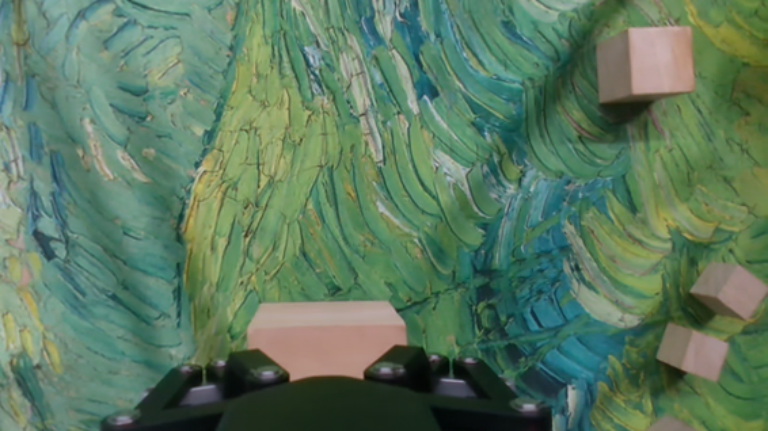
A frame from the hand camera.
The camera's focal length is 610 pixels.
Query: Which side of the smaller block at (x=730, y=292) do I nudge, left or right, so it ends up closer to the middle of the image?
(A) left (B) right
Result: B
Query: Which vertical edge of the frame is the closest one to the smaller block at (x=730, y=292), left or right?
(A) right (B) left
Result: A
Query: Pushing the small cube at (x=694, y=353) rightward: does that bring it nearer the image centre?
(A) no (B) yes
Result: A
